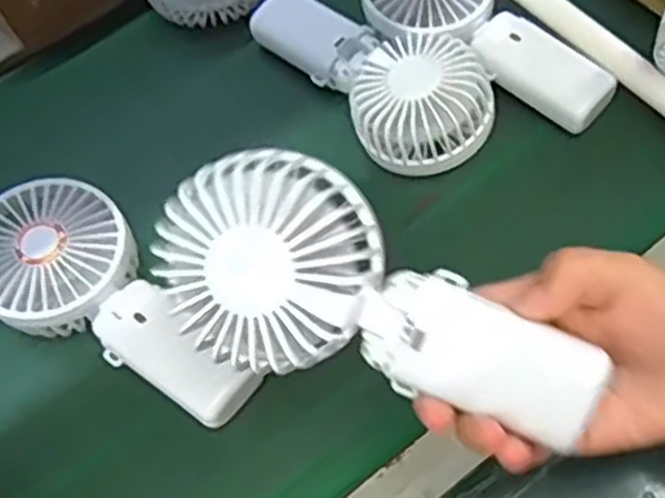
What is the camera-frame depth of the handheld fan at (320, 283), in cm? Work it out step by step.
Edges: (152, 241), (613, 365)
Real size across the view ≈ 18.8 cm
Size in the image = √((613 - 152)² + (365 - 241)²) = 477 px
Focal length ≈ 790 px
Distance from the camera = focal length × real size / size in the image = 790 × 18.8 / 477 = 31.1 cm
